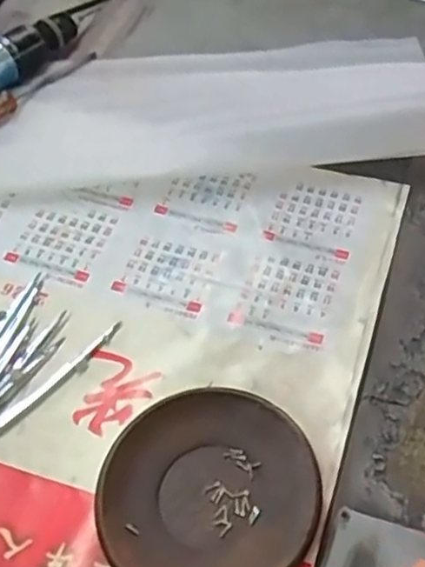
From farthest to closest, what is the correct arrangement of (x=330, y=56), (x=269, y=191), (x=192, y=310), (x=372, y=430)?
(x=330, y=56) → (x=269, y=191) → (x=192, y=310) → (x=372, y=430)

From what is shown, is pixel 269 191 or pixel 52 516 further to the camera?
pixel 269 191

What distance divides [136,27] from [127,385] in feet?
1.237

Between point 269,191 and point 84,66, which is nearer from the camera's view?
point 269,191

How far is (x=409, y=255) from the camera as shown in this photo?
46.2 cm

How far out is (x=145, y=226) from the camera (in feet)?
1.613

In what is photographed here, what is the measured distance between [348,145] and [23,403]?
0.934 ft

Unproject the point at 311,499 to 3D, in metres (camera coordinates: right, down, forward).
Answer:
(0.052, 0.112, 0.356)

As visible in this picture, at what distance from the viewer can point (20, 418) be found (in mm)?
408

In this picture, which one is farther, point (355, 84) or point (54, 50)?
point (54, 50)

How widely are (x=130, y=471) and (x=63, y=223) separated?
7.86 inches

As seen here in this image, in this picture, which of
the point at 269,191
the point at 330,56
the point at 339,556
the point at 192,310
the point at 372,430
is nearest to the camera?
the point at 339,556

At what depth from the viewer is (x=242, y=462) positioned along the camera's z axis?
381 mm

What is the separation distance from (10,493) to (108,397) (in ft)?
0.238

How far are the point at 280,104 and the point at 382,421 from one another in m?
0.254

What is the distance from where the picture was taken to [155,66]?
588 mm

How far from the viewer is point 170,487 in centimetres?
37.7

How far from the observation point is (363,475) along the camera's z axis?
14.88 inches

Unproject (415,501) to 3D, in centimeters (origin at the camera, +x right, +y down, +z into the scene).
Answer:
(11.0, 11.7, 36.7)

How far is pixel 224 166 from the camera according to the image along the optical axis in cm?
52.0

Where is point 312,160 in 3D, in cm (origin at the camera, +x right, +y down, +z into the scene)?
(7.6, -9.3, 50.8)

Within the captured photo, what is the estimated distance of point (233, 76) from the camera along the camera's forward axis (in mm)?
561

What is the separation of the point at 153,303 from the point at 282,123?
0.557ft
